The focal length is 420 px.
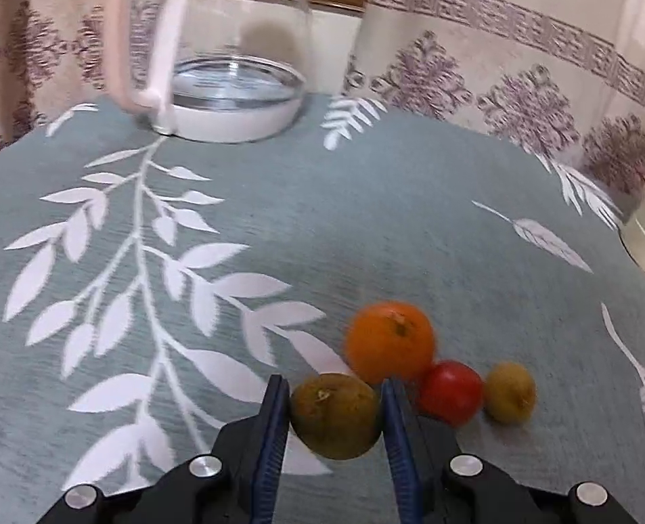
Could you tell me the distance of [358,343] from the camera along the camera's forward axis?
0.173 metres

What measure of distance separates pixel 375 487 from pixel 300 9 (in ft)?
1.181

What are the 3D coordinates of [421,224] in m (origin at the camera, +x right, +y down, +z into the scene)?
(0.069, -0.026, 0.283)

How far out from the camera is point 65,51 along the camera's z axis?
1.448ft

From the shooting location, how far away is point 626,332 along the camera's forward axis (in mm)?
238

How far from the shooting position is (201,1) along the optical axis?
0.270 m

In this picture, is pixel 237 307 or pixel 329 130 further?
pixel 329 130

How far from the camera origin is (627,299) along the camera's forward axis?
0.271 m

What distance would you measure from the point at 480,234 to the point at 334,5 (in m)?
0.375

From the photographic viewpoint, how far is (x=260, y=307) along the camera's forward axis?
200mm

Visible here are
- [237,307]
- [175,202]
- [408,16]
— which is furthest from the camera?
[408,16]

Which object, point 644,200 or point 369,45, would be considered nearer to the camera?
point 644,200

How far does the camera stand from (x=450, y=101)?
0.504m

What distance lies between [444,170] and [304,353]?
0.242 metres

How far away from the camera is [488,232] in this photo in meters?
0.294

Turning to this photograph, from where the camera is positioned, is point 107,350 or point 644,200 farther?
point 644,200

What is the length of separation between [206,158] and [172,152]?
2.9cm

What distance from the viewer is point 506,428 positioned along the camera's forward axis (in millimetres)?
172

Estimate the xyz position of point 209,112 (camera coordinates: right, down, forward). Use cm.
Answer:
(-9.2, -12.2, 31.5)

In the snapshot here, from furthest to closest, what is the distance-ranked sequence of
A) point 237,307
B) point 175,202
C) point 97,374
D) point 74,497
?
point 175,202 > point 237,307 > point 97,374 > point 74,497

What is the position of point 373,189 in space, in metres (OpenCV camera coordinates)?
(0.038, -0.054, 0.307)

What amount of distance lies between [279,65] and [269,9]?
6.1cm

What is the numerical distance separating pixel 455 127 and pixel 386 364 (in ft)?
1.240
